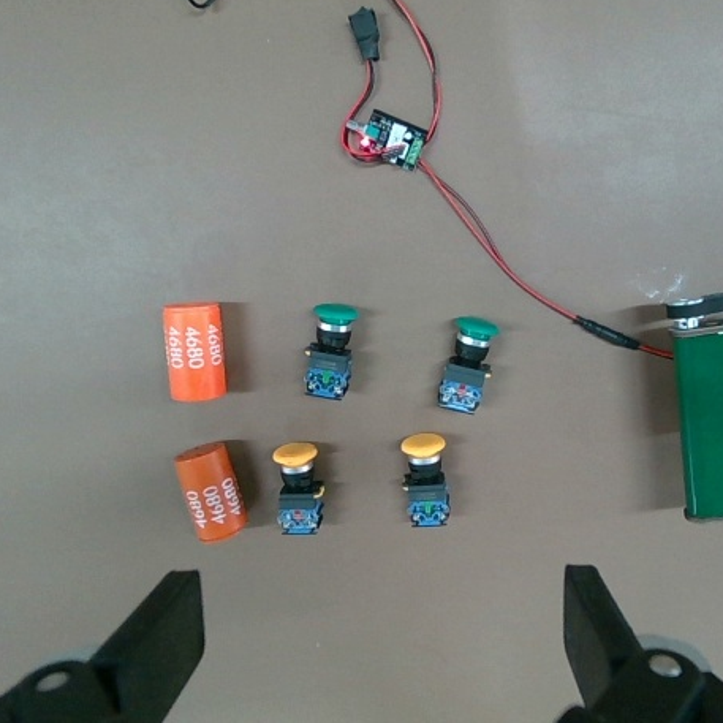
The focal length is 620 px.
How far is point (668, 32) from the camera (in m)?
0.490
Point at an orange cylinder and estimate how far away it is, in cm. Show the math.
Location: (215, 502)
Endpoints: (196, 447), (227, 538)
Apparent span = √((227 - 196)² + (538 - 447)²) = 96 px
True span ≈ 8.6 cm
Depth = focal length · true span / apparent span = 620 · 8.6 / 96 = 55.5 cm
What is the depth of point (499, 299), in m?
0.535
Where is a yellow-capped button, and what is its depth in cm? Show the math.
Location: (423, 445)
Endpoints: (401, 446), (445, 446)
Apparent span = 445 - 401 = 44 px
True span ≈ 3.9 cm
Depth = focal length · true span / apparent span = 620 · 3.9 / 44 = 55.0 cm
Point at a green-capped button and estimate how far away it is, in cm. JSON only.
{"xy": [475, 328], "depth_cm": 51.0}
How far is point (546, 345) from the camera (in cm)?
54.0
